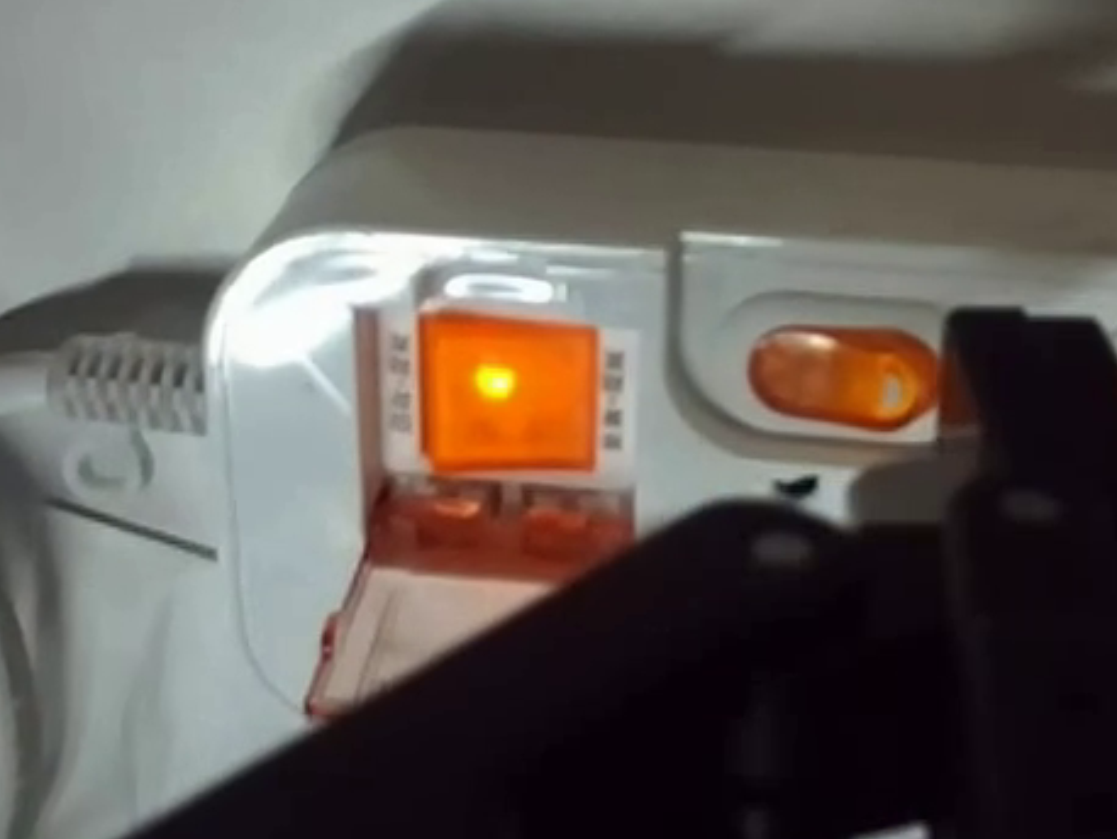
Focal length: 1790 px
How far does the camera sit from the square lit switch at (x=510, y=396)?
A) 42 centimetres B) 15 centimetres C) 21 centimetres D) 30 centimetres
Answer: C
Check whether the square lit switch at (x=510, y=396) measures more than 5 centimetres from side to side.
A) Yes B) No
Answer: B
